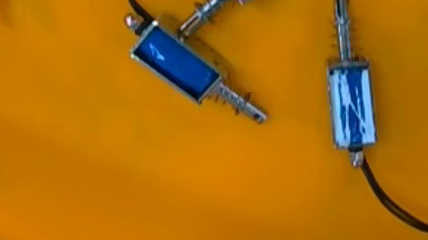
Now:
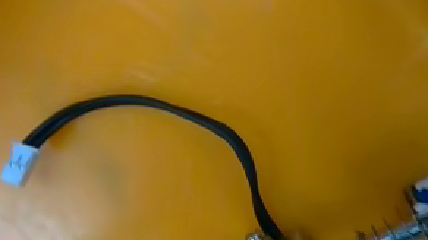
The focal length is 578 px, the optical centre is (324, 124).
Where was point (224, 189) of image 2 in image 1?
[115, 1]
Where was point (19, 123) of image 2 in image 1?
out of view
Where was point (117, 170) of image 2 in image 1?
[47, 4]
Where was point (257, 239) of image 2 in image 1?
[132, 19]
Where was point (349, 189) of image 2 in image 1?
out of view
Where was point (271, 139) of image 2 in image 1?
out of view
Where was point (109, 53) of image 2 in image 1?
out of view
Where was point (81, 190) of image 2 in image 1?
[30, 24]
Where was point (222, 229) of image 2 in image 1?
[121, 29]
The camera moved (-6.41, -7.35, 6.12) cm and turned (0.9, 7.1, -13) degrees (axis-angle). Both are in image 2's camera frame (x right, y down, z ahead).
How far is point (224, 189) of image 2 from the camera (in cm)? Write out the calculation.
In image 1: (115, 1)
Lens distortion: small
Corrected for the turn = (115, 1) rotated by (-0.9, -7.1, 13) degrees = (66, -50)
Disparity in y = -50 - 189 = -239 px
Pixels from centre = -50 - 124 = -174 px
Depth = (focal length * move down - pixels from centre * move ahead) / disparity = (578 * (-7.35) - (-174) * 6.12) / (-239) = (-4248.3 - (-1064.88)) / (-239) = -3183.42 / (-239) = 13.3 cm
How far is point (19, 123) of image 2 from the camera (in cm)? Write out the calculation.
In image 1: out of view, so can't triangulate
Estimated depth ≈ 12.6 cm
